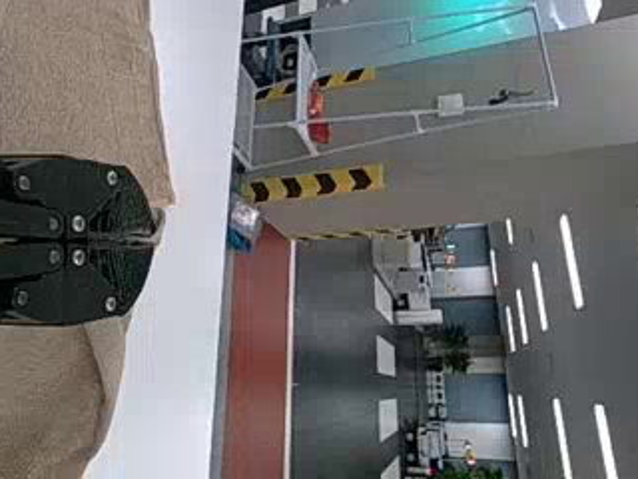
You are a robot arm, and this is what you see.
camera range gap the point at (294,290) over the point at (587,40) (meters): 1.1
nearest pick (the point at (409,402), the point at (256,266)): point at (256,266)
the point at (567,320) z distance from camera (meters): 6.3
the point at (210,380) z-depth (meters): 0.5
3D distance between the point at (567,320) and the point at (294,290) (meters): 4.9
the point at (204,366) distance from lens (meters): 0.5
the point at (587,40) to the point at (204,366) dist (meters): 2.4
